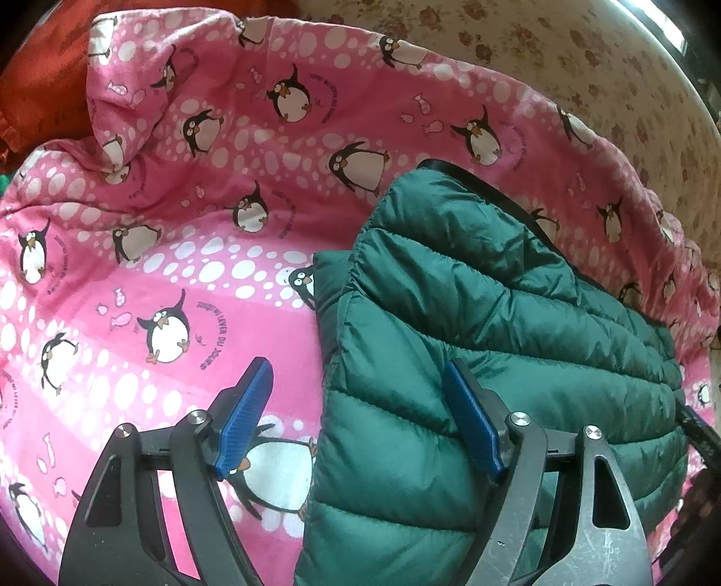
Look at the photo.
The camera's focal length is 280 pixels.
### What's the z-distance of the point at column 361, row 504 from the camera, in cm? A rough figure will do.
Depth: 8 cm.

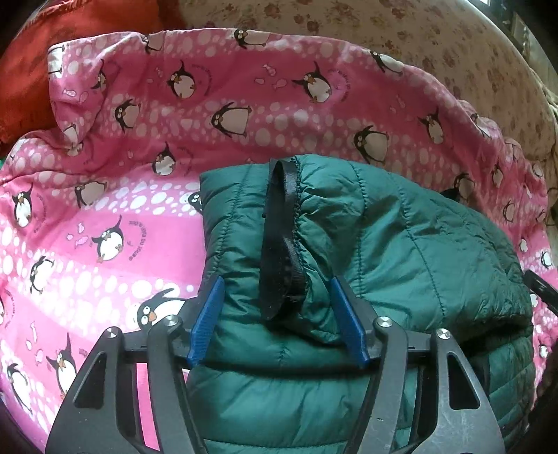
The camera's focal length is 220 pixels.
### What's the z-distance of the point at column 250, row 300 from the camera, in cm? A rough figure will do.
Depth: 11 cm.

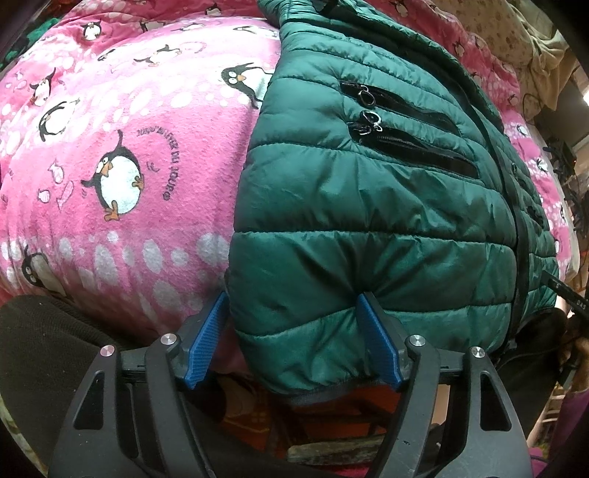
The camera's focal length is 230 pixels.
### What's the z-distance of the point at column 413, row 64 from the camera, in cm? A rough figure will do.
Depth: 18 cm.

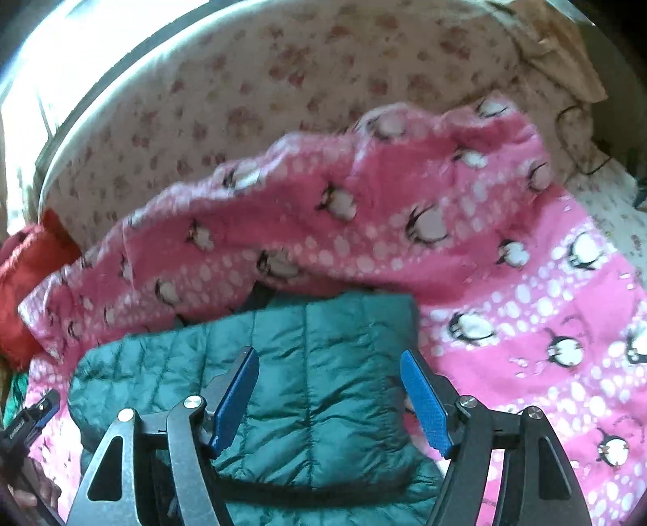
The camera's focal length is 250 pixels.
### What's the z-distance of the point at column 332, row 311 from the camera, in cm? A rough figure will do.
Depth: 22 cm.

